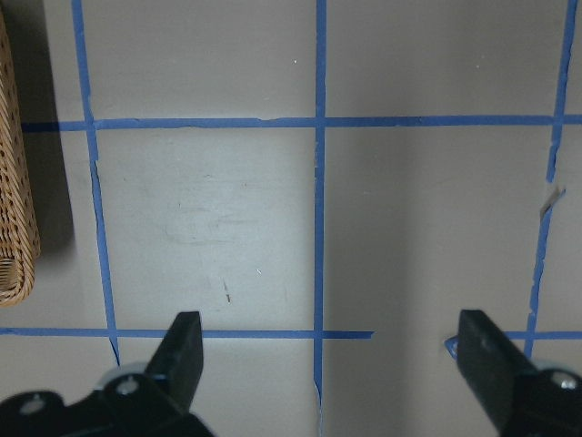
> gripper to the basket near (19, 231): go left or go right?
left
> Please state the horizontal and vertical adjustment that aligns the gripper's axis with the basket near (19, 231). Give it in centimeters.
left 28.1 cm, down 2.5 cm
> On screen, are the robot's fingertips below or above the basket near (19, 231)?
below
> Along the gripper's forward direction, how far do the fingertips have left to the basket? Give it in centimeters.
23.6 cm
